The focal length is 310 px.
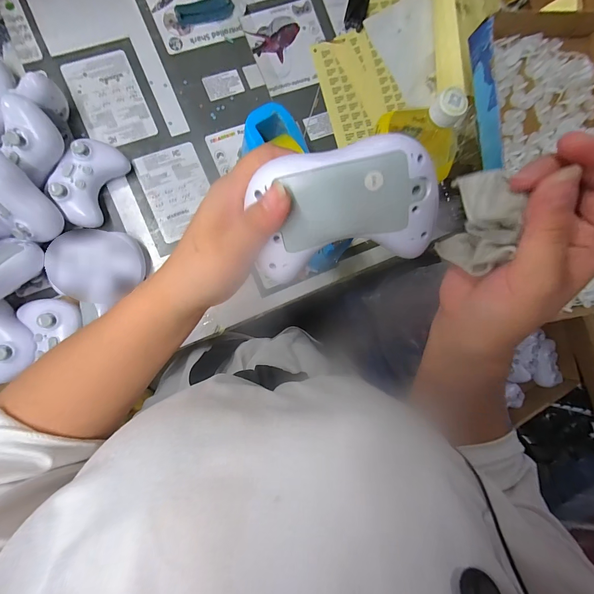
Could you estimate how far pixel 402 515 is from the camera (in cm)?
14.6

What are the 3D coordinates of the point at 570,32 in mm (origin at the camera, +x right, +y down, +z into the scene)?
(370, -358, 413)

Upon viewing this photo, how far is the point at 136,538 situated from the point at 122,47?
0.596m

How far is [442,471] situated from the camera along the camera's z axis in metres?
0.165

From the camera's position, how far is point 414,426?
0.178m

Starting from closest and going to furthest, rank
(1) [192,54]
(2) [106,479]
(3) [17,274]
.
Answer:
(2) [106,479] → (3) [17,274] → (1) [192,54]

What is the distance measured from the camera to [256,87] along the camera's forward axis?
471 millimetres

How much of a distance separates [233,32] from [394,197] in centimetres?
49.5

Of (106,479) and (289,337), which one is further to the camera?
(289,337)

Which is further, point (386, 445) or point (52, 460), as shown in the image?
point (52, 460)

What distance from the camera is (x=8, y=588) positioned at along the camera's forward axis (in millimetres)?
115

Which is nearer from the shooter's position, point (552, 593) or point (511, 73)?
point (552, 593)

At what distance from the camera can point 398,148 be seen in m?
0.152

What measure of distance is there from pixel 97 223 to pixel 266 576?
44.9 cm

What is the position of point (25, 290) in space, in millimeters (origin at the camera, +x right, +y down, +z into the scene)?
(-364, -9, 410)

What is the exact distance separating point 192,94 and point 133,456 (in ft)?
1.621

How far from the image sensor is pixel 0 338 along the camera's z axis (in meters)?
0.368

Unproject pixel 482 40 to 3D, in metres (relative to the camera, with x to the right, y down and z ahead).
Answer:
(0.222, -0.307, 0.366)

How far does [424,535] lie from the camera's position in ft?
0.467

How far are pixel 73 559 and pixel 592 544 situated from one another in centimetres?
85.7

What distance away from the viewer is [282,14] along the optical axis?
18.99 inches

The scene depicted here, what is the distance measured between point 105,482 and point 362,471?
0.400ft

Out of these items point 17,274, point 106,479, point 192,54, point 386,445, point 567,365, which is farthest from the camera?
point 567,365
